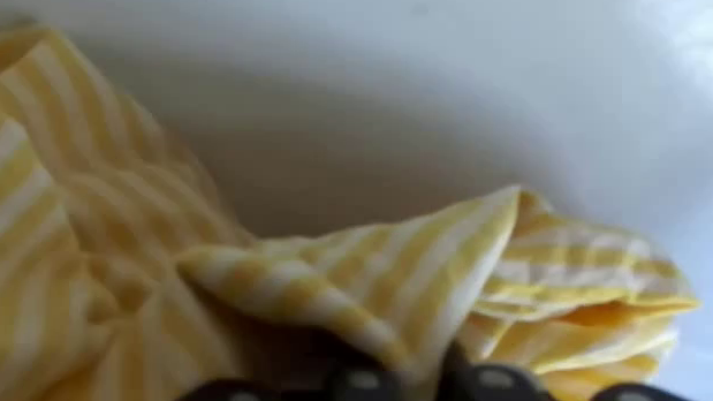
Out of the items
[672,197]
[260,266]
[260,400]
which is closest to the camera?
[260,400]

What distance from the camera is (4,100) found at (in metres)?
0.156

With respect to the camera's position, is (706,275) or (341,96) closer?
(341,96)

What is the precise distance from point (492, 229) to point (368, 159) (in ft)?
0.190

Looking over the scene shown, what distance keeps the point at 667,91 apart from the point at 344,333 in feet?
0.363

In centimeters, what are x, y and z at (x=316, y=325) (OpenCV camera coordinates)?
(-0.7, 2.1, 13.9)

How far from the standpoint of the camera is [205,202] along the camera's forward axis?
18.1 cm

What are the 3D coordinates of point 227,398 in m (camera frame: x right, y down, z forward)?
(-0.018, 0.028, 0.117)

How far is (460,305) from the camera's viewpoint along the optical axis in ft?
0.473

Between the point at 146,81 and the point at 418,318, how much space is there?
0.279 ft

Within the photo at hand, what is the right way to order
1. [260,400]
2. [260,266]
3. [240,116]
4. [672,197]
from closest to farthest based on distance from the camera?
[260,400], [260,266], [240,116], [672,197]

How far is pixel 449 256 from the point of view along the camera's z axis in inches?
5.80

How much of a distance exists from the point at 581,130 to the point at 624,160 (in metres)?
0.015

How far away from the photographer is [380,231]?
15.5cm

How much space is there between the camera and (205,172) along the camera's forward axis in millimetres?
194

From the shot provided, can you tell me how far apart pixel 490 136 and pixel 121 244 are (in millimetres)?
93

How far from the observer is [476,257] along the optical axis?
149 mm

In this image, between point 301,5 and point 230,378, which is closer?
point 230,378

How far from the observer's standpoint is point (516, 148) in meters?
0.210

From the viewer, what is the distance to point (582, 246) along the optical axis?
0.171 metres

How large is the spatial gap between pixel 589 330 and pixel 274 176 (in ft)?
0.254

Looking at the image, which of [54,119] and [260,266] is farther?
[54,119]

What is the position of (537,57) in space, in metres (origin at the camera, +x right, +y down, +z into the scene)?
(0.039, -0.031, 0.197)
